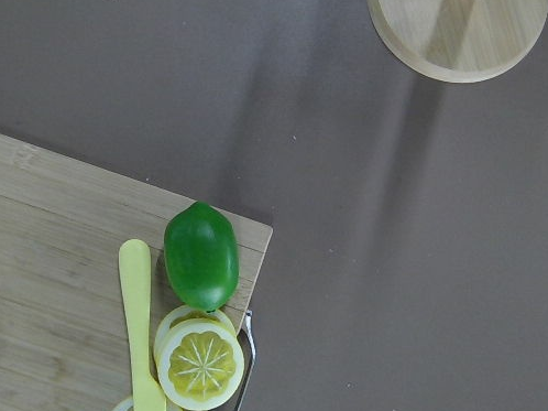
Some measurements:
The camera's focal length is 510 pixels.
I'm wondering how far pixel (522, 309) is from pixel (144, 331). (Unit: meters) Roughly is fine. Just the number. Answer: 0.29
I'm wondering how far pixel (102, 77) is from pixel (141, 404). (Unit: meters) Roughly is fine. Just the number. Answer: 0.24
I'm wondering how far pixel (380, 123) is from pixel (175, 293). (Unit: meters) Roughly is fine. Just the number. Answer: 0.20
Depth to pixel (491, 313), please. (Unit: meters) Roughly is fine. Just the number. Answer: 0.40
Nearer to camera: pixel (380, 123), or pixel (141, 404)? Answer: pixel (141, 404)
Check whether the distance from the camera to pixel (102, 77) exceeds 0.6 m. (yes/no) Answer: no
